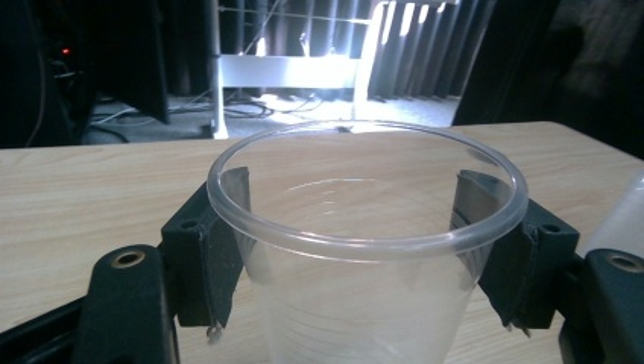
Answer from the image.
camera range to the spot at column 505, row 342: 0.20 meters.
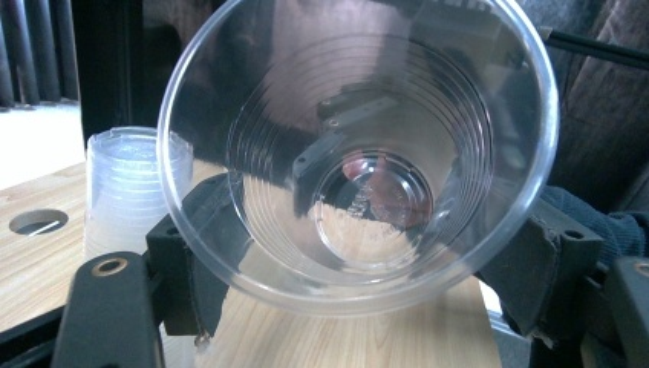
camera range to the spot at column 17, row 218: 0.36 meters.
